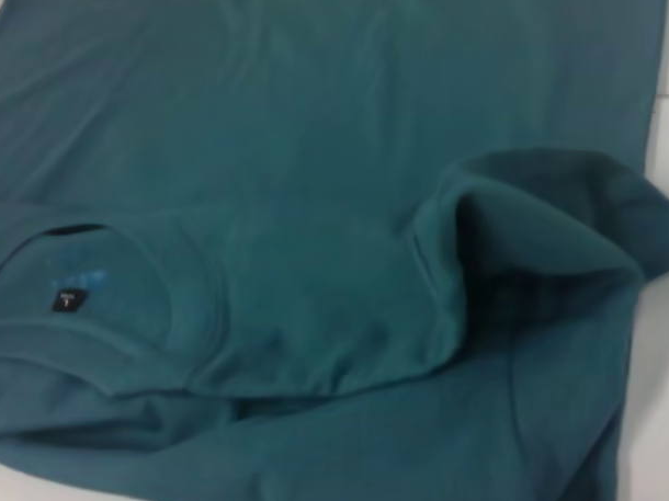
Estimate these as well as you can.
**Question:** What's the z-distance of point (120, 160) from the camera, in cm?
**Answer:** 42.5 centimetres

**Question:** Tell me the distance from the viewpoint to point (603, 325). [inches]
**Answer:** 10.0 inches

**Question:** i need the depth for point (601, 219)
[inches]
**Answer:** 10.9 inches

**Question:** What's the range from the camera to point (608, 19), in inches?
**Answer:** 14.3 inches

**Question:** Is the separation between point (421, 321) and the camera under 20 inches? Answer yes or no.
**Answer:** yes

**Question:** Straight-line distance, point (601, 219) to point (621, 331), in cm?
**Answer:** 5.1 centimetres

